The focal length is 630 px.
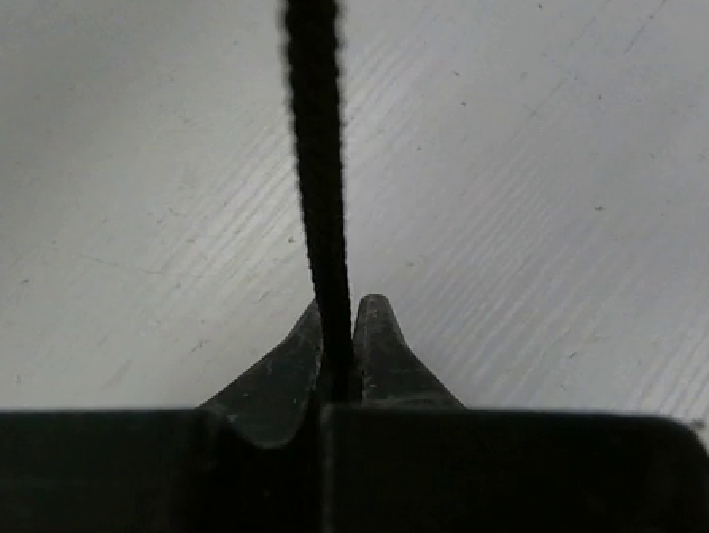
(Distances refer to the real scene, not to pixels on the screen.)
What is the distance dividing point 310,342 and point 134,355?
88 millimetres

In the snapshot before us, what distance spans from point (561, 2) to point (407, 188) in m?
0.078

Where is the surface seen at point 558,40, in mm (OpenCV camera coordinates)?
(62, -69, 184)

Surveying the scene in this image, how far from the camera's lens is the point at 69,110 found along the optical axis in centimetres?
20.4

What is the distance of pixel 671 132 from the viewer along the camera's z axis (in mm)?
171

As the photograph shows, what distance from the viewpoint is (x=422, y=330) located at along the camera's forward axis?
0.167 m

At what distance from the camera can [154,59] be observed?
0.205 meters

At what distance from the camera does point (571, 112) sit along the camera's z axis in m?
0.177

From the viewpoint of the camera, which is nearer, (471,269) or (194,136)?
(471,269)

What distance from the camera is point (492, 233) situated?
17.1cm

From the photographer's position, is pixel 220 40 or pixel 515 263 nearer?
pixel 515 263

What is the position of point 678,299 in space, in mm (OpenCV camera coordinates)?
(84, 9, 159)

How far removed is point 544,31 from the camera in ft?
0.608

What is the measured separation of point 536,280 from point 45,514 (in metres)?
0.149

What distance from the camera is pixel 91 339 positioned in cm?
18.2

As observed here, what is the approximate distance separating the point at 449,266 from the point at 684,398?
67 millimetres

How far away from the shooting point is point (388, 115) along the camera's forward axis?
186 millimetres

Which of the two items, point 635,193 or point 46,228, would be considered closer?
point 635,193

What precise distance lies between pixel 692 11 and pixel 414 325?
0.126 meters

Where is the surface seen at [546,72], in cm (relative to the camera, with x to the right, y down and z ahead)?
(5.7, -5.8, 18.2)

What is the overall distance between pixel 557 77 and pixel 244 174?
0.321 ft
